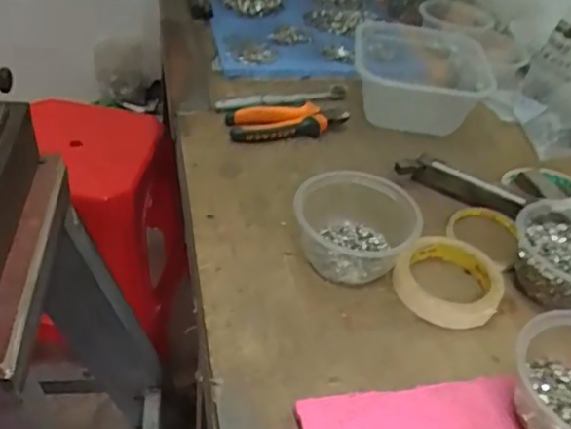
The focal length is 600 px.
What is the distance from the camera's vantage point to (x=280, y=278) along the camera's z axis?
55.3 cm

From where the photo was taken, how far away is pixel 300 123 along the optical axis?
704 millimetres

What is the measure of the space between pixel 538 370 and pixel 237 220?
11.72 inches

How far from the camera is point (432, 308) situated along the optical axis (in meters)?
0.52

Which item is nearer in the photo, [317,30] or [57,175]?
[57,175]

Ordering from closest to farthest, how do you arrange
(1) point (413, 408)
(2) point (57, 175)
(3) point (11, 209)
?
(1) point (413, 408), (3) point (11, 209), (2) point (57, 175)

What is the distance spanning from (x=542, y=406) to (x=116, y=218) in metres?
0.78

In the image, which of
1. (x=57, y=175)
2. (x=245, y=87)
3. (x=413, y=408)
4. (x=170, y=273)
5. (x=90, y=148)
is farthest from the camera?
(x=170, y=273)

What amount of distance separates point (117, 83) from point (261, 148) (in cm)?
106.4

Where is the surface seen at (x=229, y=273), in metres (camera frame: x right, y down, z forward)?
(-0.051, 0.054, 0.551)

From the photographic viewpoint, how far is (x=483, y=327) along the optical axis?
533mm

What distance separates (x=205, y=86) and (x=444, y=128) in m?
0.31

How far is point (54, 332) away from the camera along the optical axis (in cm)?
110.0

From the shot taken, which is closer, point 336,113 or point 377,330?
point 377,330

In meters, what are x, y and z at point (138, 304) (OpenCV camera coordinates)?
(-0.311, 0.191, 1.278)

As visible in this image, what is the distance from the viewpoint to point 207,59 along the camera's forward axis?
2.588 ft

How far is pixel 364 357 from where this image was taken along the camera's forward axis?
0.50 metres

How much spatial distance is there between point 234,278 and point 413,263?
0.17 m

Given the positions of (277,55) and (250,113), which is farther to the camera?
(277,55)

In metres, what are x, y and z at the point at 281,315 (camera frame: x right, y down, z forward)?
(-0.004, 0.088, 0.525)

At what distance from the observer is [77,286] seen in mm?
815

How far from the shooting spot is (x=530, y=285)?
548 millimetres

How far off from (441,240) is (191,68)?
39.5cm
